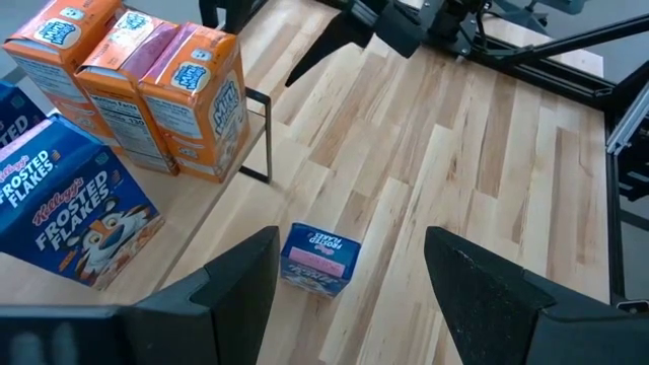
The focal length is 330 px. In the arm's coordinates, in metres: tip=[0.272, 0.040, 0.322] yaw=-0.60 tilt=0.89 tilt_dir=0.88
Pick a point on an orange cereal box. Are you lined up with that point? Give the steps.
Orange cereal box: at (55, 41)
Spot straight below the gripper: (304, 342)
Offset right in the picture ≈ -0.184 m
Offset up in the picture ≈ 0.152 m
Picture right, in the arm's axes = (cos(yaw), sin(yaw)) = (cos(-0.60), sin(-0.60)) = (0.825, -0.565)
Picture up, in the arm's axes = (-sin(yaw), cos(yaw)) = (0.565, 0.825)
Move = offset right · picture right + offset up · picture up = -0.184 · (0.825, -0.565) + 0.152 · (0.565, 0.825) = (-0.066, 0.229) m
New position = tip + move = (0.272, 0.040) + (-0.066, 0.229) = (0.206, 0.269) m
Length of the move = √((-0.066)² + 0.229²) = 0.238 m
Lined up (within 0.02 m)? 0.238 ≥ 0.02, so no
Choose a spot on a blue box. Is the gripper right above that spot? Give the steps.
Blue box: at (79, 221)
Spot straight below the gripper: (304, 342)
Offset right in the picture ≈ -0.153 m
Offset up in the picture ≈ 0.044 m
Picture right, in the arm's axes = (cos(yaw), sin(yaw)) = (cos(-0.60), sin(-0.60)) = (0.825, -0.565)
Picture up, in the arm's axes = (-sin(yaw), cos(yaw)) = (0.565, 0.825)
Move = offset right · picture right + offset up · picture up = -0.153 · (0.825, -0.565) + 0.044 · (0.565, 0.825) = (-0.101, 0.123) m
New position = tip + move = (0.272, 0.040) + (-0.101, 0.123) = (0.171, 0.163) m
Length of the move = √((-0.101)² + 0.123²) = 0.159 m
Lined up (within 0.02 m)? 0.159 ≥ 0.02, so no
